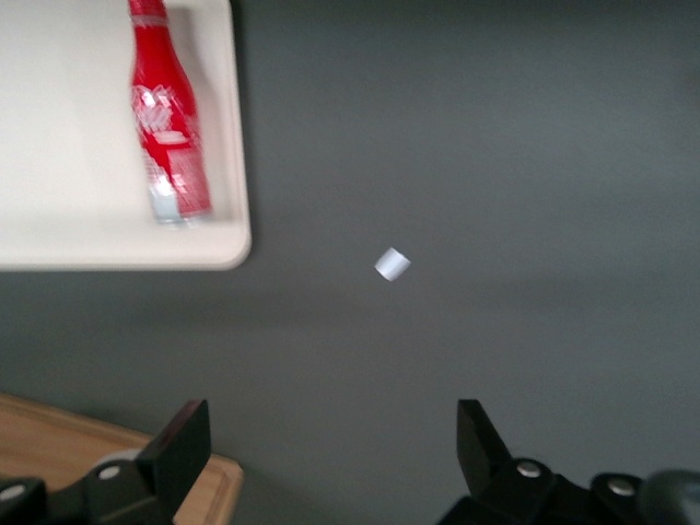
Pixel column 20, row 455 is 56 mm above the table.
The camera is 416 mm above the table.
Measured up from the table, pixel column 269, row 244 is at 0 mm.
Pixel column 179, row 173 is 45 mm above the table.
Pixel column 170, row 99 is 50 mm above the table.
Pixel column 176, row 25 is 0 mm above the table.
